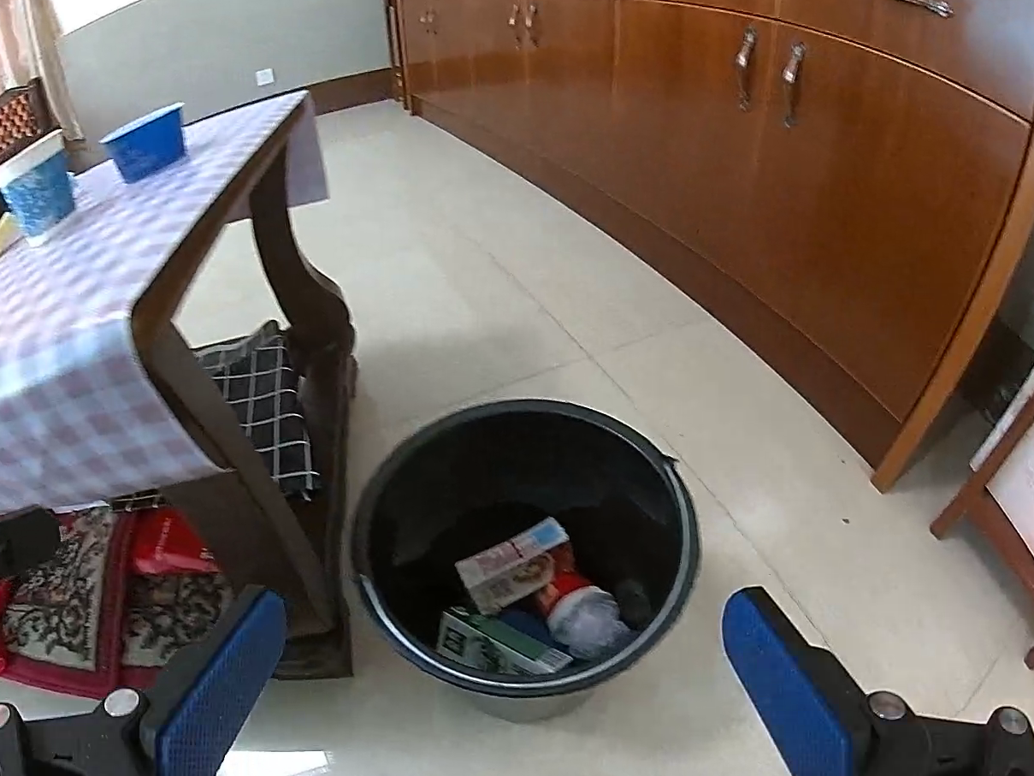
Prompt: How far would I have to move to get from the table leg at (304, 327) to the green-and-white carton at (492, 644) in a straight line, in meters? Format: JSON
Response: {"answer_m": 0.506}

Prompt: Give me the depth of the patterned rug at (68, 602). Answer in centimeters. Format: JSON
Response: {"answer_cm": 43.9}

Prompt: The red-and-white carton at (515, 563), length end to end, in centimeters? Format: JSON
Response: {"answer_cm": 10.9}

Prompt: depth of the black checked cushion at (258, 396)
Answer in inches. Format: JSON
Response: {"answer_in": 24.9}

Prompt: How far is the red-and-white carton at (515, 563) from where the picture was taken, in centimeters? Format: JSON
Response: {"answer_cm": 49.1}

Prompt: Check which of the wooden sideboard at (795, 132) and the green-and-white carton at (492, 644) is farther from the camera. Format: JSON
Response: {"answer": "wooden sideboard"}

